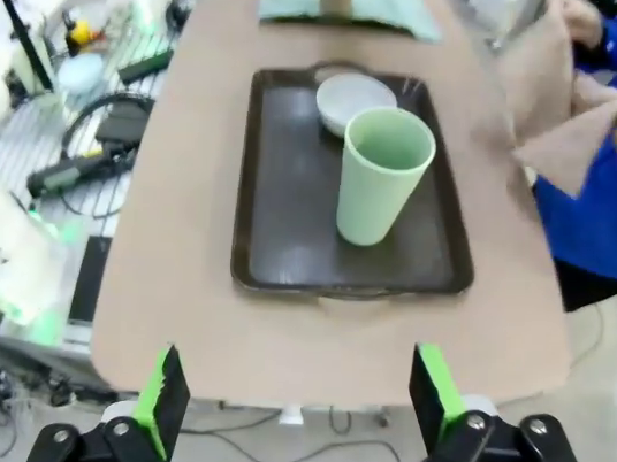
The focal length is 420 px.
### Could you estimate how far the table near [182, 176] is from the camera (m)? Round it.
Around 0.55 meters

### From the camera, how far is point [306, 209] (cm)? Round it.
Around 53 centimeters

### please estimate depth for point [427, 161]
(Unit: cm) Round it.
Around 38 centimeters

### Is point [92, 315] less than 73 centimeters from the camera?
Yes

